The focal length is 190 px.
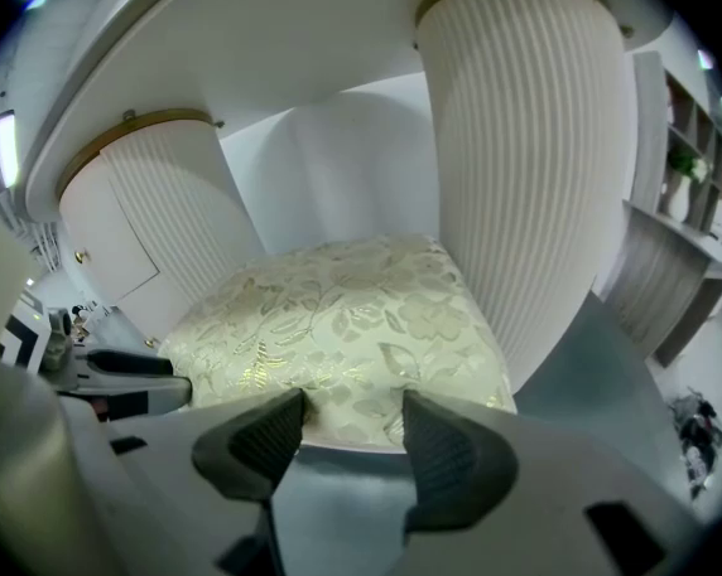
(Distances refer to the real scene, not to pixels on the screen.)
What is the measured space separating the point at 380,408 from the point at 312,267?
133 millimetres

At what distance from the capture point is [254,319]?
0.144m

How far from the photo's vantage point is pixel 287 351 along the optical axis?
0.124 m

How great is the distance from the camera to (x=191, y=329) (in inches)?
5.83

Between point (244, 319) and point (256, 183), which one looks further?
point (256, 183)

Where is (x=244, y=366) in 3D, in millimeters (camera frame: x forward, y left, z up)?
(121, 86, -58)

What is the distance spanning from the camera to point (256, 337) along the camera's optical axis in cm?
13.3

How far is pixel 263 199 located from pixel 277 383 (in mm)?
662

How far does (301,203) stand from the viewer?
604 millimetres

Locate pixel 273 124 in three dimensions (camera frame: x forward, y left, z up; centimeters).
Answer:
(42.9, 25.1, 48.7)

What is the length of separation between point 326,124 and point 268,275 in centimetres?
52.7

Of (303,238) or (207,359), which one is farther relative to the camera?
(303,238)

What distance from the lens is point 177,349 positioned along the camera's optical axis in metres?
0.137

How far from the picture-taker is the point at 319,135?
465 millimetres

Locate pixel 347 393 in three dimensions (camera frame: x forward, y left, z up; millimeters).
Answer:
(104, 7, -63)

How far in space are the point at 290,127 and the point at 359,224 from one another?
38.1 cm

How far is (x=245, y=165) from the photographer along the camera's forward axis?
50.0 cm

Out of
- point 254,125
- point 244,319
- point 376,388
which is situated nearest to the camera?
point 376,388

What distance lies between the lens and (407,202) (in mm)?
600

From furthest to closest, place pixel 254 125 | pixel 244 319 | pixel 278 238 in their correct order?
pixel 278 238, pixel 254 125, pixel 244 319

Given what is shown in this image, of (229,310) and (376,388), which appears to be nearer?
(376,388)

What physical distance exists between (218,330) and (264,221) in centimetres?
61.2

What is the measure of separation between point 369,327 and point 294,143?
2.004 feet
